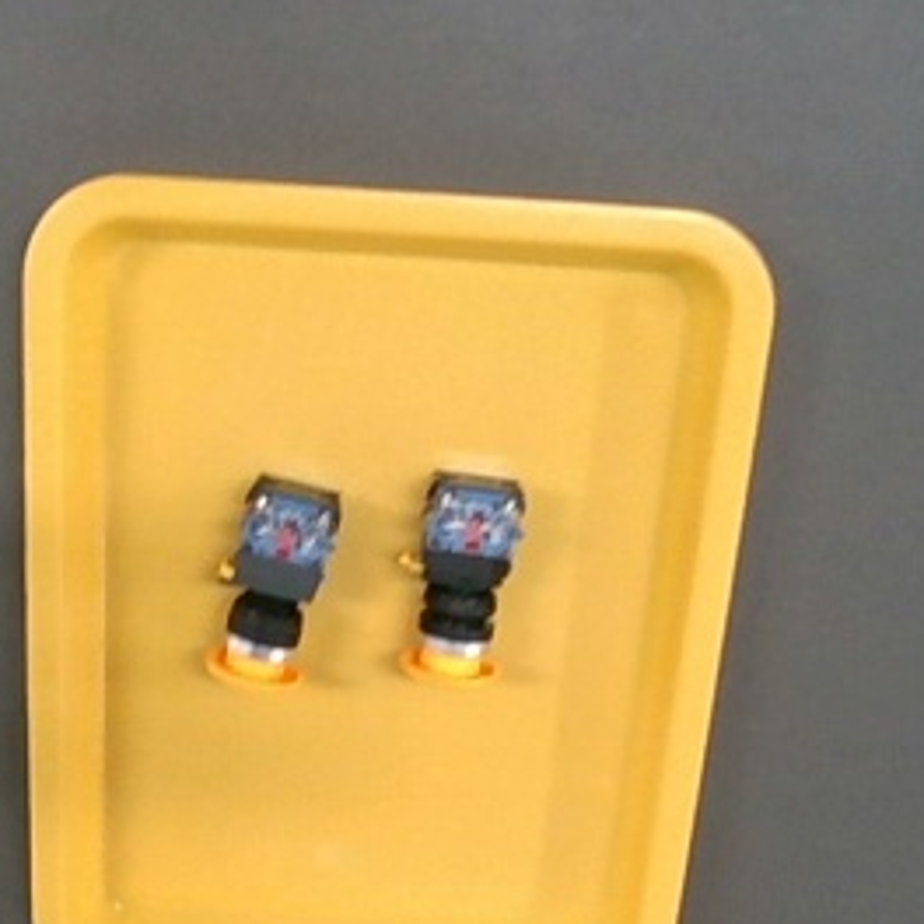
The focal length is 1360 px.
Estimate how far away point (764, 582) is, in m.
0.531
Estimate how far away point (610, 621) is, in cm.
53.9
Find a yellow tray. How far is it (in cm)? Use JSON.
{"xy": [348, 841], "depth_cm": 57.7}
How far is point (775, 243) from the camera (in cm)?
49.1
